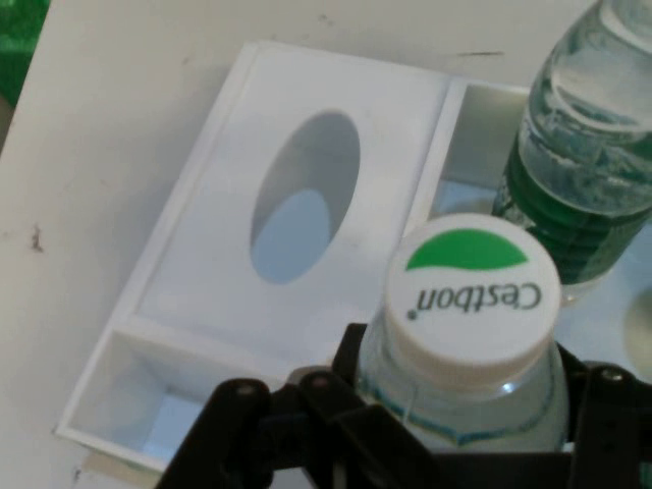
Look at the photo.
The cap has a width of 3.3 centimeters.
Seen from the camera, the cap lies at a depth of 12.2 centimeters.
